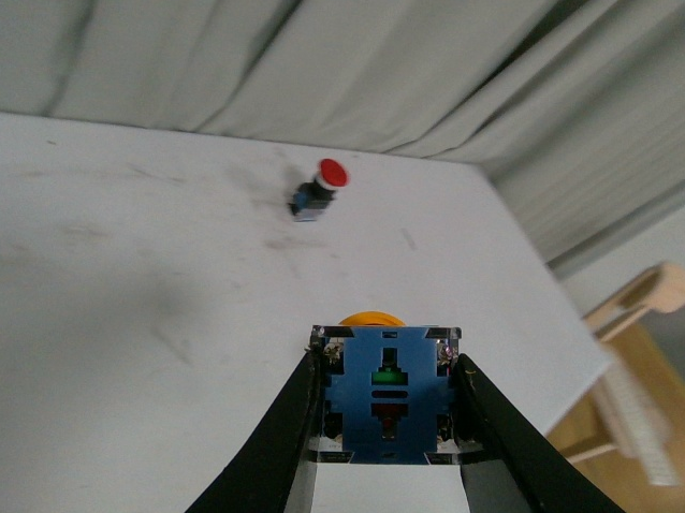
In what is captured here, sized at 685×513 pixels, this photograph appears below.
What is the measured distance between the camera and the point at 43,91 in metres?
0.350

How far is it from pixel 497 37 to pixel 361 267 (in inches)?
12.93

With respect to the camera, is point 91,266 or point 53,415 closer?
point 53,415

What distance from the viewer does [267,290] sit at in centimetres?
42.2

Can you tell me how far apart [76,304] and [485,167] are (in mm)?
821

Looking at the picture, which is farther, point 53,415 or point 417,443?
point 53,415

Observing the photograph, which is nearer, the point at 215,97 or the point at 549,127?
the point at 215,97

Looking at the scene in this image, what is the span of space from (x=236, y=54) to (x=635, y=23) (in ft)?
1.803

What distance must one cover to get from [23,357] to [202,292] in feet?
0.451

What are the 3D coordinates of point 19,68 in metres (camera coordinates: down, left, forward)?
(-0.141, 0.242, 0.322)

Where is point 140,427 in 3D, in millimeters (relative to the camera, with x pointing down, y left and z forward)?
(118, 139, 291)

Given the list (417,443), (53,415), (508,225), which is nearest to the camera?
(417,443)

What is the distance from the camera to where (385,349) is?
0.300 feet

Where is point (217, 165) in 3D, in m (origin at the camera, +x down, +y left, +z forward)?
(-0.100, 0.138, 0.473)

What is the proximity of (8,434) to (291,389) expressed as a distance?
0.264 metres

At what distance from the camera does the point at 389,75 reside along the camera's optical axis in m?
0.509

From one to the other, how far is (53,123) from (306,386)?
1.358 feet

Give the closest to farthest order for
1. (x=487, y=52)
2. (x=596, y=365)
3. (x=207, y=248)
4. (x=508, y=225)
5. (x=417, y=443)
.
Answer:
1. (x=417, y=443)
2. (x=207, y=248)
3. (x=487, y=52)
4. (x=596, y=365)
5. (x=508, y=225)

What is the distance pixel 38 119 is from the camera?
1.224ft

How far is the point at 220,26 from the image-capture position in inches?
13.63

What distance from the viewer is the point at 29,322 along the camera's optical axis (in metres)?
0.288

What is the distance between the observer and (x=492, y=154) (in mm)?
845

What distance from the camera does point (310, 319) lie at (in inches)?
17.10
